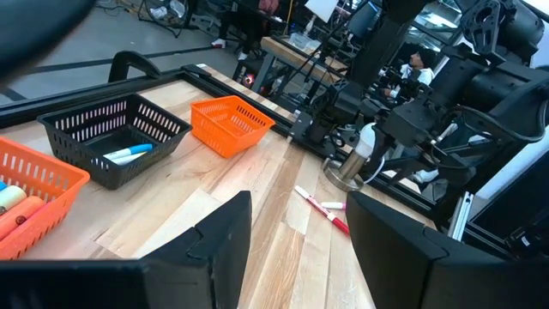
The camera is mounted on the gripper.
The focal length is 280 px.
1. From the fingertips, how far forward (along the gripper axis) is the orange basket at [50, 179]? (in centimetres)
roughly 14.4 centimetres
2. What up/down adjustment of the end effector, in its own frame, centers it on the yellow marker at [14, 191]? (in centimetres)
6.1 centimetres down
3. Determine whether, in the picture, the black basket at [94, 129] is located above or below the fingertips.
above
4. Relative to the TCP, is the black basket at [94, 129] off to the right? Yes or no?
no
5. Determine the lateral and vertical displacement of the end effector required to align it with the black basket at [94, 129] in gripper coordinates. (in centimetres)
26.0 centimetres left, then 3.8 centimetres down
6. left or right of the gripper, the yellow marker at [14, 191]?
left
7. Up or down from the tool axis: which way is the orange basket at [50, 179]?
down
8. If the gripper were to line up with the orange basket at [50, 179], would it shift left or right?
left
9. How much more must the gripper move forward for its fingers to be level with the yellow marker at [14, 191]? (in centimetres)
roughly 13.0 centimetres
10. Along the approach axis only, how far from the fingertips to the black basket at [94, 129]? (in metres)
roughly 0.271 metres
